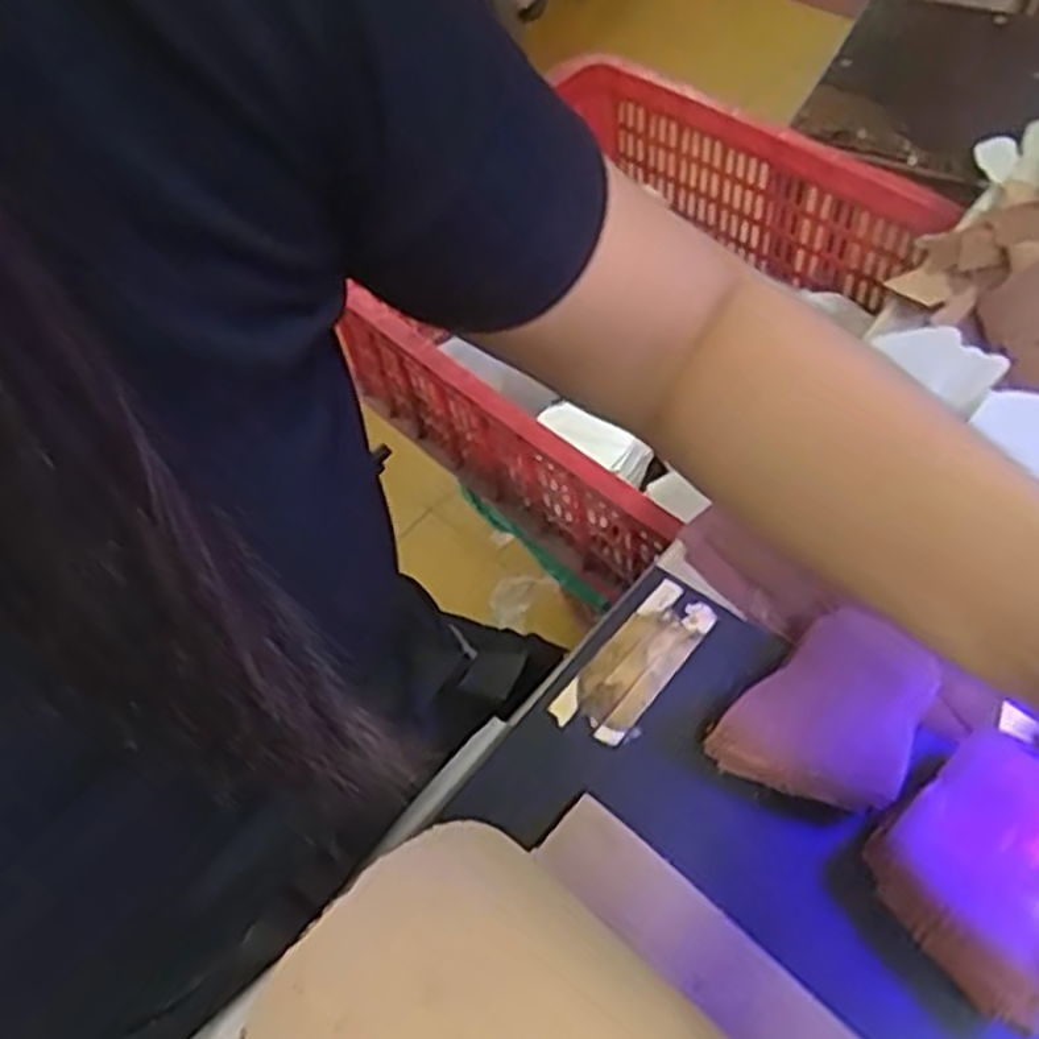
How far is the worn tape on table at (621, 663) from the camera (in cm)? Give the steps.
Edges: (683, 590), (559, 727)
Real size ~ 7.9 cm
Apparent size = sqrt((683 - 559)**2 + (727 - 590)**2) = 185 px
Focal length ~ 970 px
Distance = focal length * real size / apparent size = 970 * 7.9 / 185 = 41.4 cm
